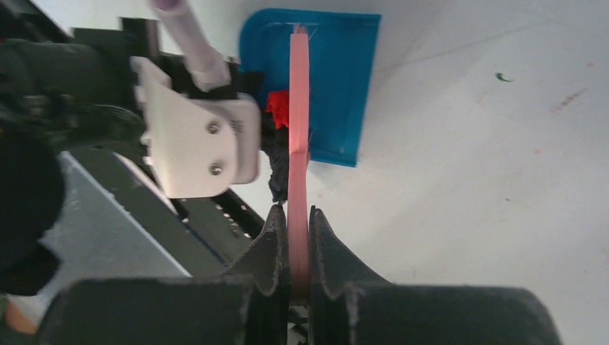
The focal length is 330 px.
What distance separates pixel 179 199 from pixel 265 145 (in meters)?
0.162

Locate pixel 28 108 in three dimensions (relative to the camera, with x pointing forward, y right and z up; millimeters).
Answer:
(153, -130, 30)

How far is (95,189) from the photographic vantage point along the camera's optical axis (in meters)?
0.444

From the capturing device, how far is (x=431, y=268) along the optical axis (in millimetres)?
310

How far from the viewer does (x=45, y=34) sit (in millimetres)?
395

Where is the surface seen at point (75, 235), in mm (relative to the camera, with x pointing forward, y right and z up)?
(500, -355, -98)

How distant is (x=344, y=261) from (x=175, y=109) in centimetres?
9.6

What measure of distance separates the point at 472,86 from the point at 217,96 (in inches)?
7.94

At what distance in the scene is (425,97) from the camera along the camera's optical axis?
0.264 meters

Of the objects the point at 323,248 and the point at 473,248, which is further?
the point at 473,248

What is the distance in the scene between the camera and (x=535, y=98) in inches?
9.35

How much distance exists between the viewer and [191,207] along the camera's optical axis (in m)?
0.394

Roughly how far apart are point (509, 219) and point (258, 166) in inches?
8.91

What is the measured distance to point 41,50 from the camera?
0.527 feet

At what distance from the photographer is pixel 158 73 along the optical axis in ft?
0.520

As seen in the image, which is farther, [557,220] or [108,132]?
[557,220]

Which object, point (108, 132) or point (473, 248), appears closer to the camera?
point (108, 132)
